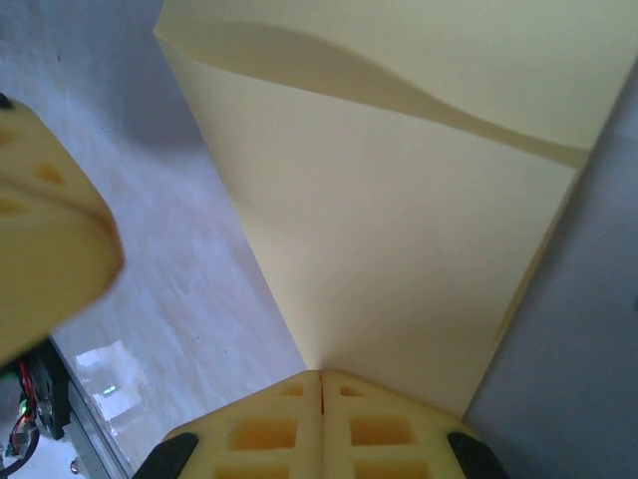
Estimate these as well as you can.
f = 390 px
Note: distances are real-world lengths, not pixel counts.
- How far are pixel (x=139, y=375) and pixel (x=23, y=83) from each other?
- 18.5 cm
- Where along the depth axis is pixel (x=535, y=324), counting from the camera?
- 6.0 cm
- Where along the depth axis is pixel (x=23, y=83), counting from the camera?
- 22.7 cm
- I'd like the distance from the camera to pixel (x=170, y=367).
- 15.5 cm
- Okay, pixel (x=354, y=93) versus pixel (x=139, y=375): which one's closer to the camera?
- pixel (x=354, y=93)
